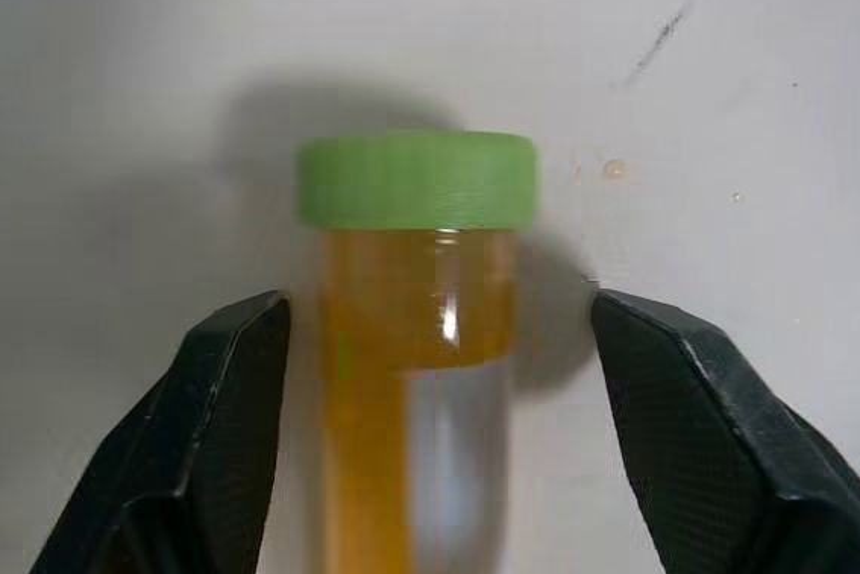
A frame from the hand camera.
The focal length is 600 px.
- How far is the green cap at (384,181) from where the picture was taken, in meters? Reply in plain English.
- From where the picture was taken, the green cap at (384,181) is about 0.078 m away.
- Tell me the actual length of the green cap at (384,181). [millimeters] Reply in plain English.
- Based on the photo, the length of the green cap at (384,181) is estimated at 34 mm.
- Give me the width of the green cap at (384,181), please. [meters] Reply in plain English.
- Edge to edge, the green cap at (384,181) spans 0.012 m.
